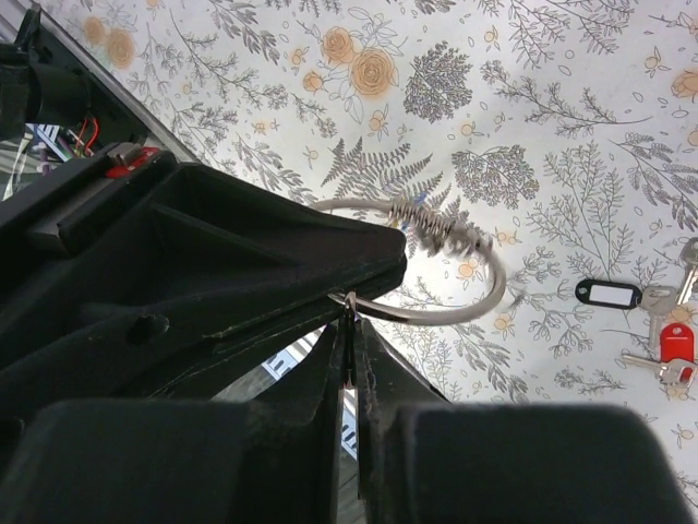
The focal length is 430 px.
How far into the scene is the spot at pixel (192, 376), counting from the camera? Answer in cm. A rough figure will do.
I'd say 12 cm.
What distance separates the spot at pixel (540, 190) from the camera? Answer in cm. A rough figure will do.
Around 35 cm.
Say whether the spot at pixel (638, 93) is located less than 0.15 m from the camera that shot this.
no
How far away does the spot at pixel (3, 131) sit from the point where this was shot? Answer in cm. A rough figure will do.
About 39 cm.
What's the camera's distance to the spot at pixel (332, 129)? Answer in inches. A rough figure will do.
Close to 16 in.
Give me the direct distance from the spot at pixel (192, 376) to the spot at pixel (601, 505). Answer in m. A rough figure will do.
Roughly 0.11 m in a straight line.
